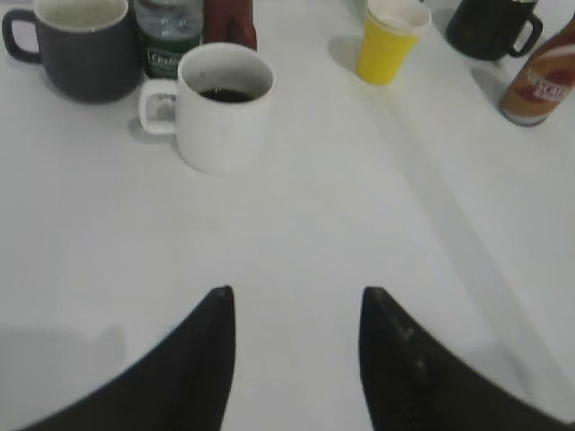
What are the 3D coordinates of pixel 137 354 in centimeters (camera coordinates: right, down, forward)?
(-10.4, 10.7, 30.9)

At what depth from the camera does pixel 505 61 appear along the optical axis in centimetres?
60.9

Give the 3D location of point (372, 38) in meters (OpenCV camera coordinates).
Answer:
(0.094, -0.179, 0.491)

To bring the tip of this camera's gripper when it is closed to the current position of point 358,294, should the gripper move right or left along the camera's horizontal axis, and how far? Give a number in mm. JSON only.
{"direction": "right", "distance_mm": 56}

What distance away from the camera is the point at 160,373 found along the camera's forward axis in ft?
0.251

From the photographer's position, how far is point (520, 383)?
1.121 ft

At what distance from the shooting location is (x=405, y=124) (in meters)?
0.498

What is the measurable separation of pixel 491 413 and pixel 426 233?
0.361 m

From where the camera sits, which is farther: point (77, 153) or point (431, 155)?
point (431, 155)

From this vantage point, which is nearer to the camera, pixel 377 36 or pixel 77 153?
pixel 77 153

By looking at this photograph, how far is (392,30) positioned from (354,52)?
0.098m

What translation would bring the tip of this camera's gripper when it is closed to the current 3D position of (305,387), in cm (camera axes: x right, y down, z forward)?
(1.1, 10.0, 19.3)

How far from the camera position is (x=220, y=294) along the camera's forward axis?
0.363 ft

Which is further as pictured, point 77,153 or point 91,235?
point 77,153

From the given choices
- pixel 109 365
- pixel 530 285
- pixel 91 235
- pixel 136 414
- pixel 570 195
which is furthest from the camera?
pixel 570 195

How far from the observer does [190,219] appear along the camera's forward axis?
1.246 feet

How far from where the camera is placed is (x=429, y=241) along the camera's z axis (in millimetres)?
408

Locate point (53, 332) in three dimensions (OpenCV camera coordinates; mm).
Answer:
(-162, 91, 308)

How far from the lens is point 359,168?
447 millimetres

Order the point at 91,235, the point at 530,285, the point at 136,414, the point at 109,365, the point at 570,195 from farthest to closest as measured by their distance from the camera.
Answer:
the point at 570,195 → the point at 530,285 → the point at 91,235 → the point at 109,365 → the point at 136,414

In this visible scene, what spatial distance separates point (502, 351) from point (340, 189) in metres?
0.191

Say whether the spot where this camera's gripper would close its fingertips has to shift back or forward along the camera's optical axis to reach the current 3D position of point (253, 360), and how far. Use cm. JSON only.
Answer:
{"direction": "forward", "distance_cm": 19.8}

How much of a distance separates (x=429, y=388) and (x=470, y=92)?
0.549 meters

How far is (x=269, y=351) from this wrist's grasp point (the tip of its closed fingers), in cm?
21.9

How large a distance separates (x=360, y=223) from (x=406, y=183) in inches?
2.96

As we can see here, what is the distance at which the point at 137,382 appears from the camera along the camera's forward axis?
73mm

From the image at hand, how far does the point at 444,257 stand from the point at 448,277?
20mm
